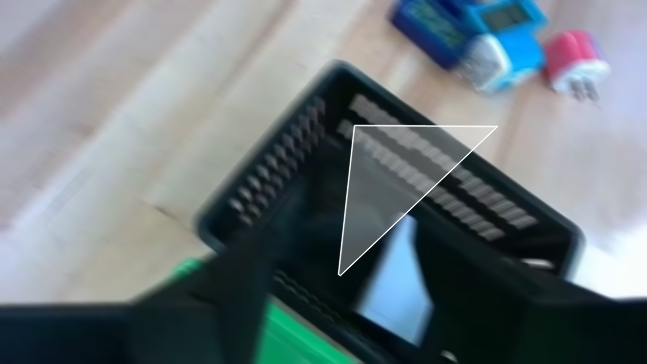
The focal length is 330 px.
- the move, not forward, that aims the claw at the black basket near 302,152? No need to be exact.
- left 2 centimetres; up 0 centimetres
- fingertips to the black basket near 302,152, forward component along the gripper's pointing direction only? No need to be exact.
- 9 centimetres
